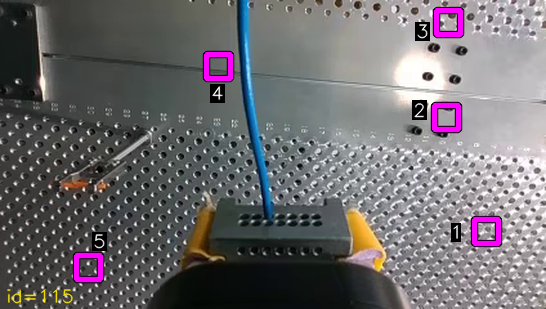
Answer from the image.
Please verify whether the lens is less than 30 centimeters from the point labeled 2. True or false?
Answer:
false
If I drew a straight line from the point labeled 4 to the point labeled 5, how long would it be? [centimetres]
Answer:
approx 30.3 centimeters
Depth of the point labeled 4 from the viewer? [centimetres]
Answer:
Looks like 42.0 centimeters.
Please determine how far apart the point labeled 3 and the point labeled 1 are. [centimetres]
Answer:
~25.6 centimeters
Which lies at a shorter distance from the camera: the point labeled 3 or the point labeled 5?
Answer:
Pretty sure it's the point labeled 3.
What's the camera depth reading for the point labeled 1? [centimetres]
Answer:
Estimated at 48.4 centimeters.
